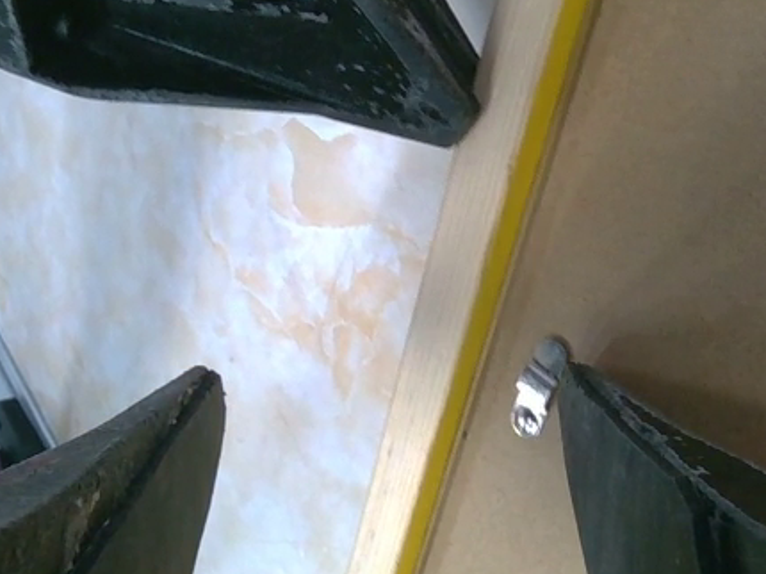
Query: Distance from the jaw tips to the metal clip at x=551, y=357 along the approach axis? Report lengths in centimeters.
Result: 0.6 centimeters
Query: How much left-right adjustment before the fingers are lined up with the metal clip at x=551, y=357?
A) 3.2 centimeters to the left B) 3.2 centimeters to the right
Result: B)
